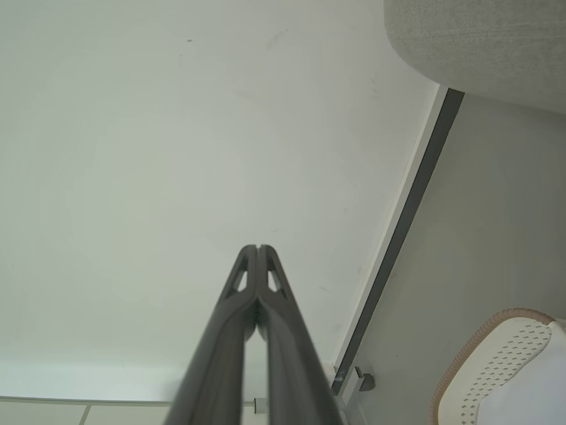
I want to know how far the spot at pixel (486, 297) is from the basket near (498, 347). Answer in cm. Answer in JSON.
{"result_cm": 17.8}
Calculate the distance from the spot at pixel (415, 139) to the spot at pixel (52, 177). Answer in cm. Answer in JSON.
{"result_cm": 85.8}
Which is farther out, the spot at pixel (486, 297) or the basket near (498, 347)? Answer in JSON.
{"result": "spot at pixel (486, 297)"}
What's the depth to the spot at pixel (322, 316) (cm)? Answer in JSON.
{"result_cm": 96.3}
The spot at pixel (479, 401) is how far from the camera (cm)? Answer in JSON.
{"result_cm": 46.9}
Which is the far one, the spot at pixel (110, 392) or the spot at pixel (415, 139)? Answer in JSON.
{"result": "spot at pixel (110, 392)"}
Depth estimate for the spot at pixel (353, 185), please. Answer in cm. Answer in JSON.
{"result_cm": 75.0}
